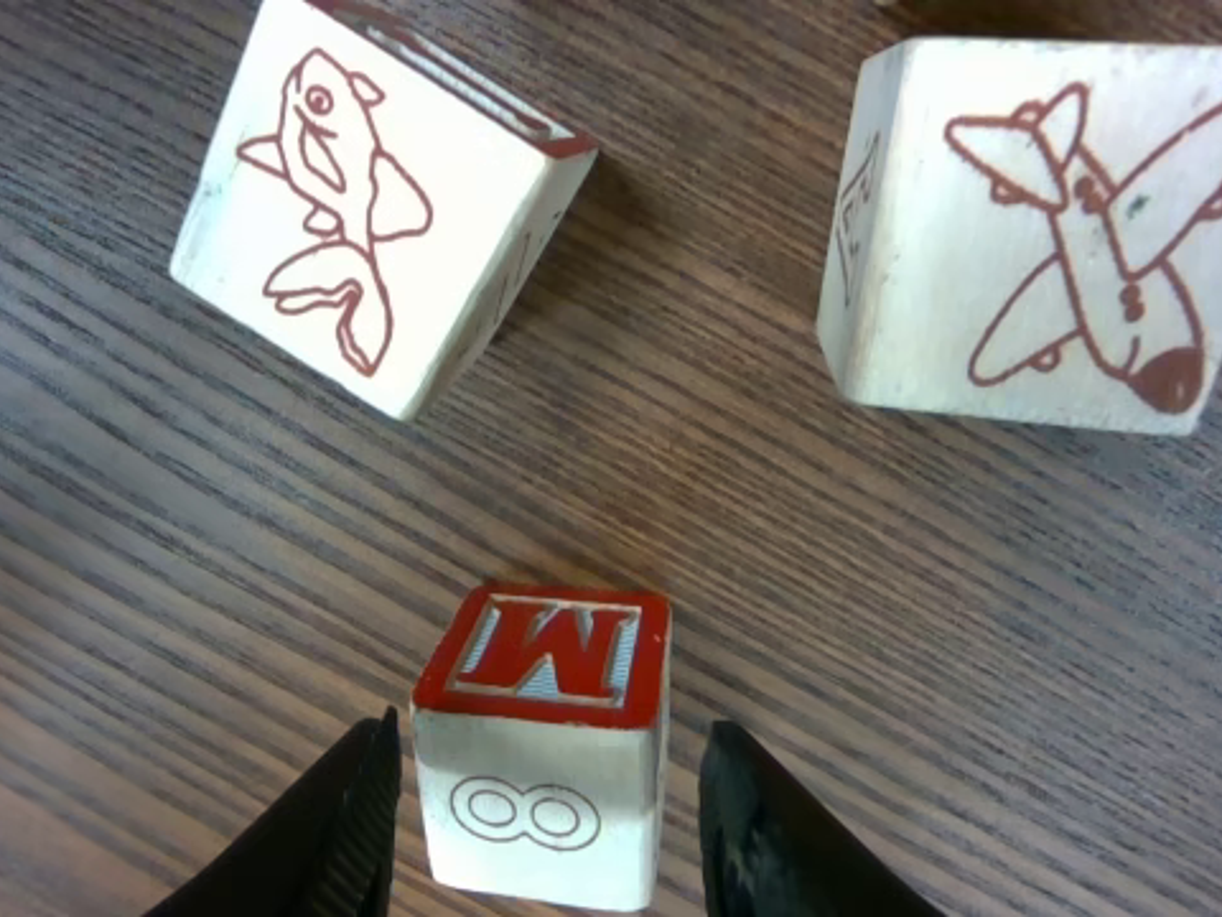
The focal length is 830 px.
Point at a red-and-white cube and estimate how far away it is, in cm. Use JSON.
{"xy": [543, 689], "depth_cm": 10.2}
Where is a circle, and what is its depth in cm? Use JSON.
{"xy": [553, 816], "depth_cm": 10.0}
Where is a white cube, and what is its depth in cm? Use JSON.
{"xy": [390, 179], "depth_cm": 7.5}
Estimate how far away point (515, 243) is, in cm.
7.6
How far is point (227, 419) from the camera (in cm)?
12.3
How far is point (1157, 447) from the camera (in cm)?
9.9
